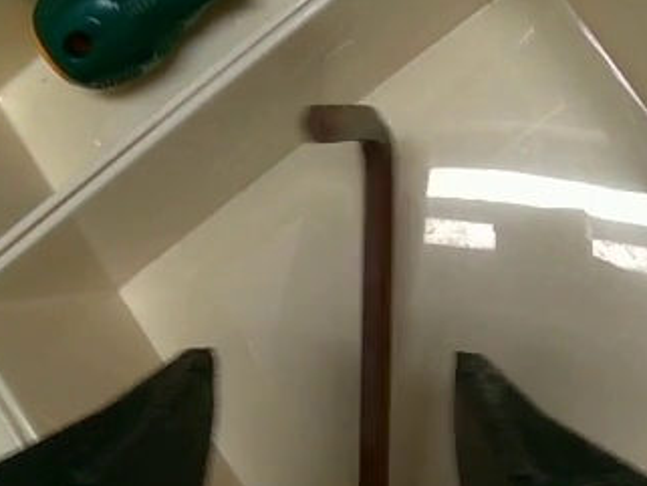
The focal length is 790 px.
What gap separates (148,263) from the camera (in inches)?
9.77

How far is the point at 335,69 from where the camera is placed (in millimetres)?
196

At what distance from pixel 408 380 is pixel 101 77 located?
12.2cm

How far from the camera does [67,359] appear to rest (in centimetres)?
21.2

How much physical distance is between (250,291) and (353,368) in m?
0.04

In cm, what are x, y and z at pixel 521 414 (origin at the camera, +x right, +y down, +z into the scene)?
(2.7, 2.3, 10.5)

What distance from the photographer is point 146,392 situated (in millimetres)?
118

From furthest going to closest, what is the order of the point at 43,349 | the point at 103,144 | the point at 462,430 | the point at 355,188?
the point at 103,144
the point at 355,188
the point at 43,349
the point at 462,430

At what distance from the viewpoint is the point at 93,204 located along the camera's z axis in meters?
0.18

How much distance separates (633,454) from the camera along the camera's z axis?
20.9 centimetres

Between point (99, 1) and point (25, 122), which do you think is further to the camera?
point (25, 122)

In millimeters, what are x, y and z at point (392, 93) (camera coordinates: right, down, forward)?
(20, -42, 227)

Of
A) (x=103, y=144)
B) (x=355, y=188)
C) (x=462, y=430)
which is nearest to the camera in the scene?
(x=462, y=430)

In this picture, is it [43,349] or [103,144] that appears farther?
[103,144]

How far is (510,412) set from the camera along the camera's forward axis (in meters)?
0.11

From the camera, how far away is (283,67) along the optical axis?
0.18m

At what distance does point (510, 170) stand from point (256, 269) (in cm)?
8.0

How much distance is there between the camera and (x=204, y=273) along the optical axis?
0.800ft

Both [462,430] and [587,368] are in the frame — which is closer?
[462,430]

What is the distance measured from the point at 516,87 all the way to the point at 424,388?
0.289ft

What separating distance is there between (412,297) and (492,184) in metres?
0.04

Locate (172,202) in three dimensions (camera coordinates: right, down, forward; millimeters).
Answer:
(-40, -11, 213)

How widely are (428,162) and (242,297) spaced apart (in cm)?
6.9
